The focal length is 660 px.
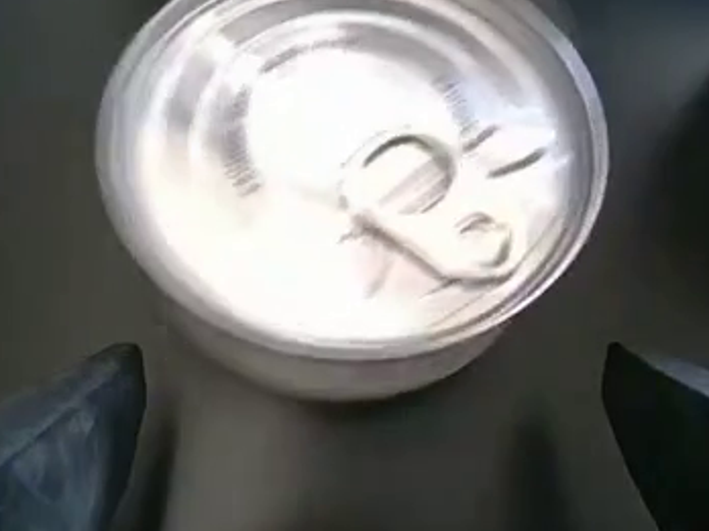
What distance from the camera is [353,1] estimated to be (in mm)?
118

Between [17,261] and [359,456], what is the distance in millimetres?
91

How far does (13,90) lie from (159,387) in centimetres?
9.4

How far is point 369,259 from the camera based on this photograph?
0.343 feet

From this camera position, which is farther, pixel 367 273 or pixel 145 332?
pixel 145 332

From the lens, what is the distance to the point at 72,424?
0.079 meters

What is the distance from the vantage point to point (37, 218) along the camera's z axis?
0.157 meters

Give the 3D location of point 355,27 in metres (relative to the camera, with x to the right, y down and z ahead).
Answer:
(0.000, -0.042, 0.117)

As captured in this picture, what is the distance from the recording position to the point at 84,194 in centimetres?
16.0

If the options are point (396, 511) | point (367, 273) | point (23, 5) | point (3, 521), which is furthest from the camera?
point (23, 5)

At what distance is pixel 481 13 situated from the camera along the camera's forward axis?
117mm

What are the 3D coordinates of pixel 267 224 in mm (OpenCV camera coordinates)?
(-14, -7, 106)

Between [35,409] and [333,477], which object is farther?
[333,477]

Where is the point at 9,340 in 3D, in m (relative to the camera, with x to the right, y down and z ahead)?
(-0.077, 0.017, 0.143)

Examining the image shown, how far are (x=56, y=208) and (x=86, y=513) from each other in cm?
9.5

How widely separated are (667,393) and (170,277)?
74 millimetres

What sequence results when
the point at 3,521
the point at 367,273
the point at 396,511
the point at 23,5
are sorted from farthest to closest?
the point at 23,5 → the point at 396,511 → the point at 367,273 → the point at 3,521

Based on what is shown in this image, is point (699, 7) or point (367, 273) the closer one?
point (367, 273)

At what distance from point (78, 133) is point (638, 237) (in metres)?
0.142

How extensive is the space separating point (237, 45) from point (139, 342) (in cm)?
6.8

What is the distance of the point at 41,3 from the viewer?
18.4 cm

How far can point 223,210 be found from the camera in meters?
0.106

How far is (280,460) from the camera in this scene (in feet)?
0.447
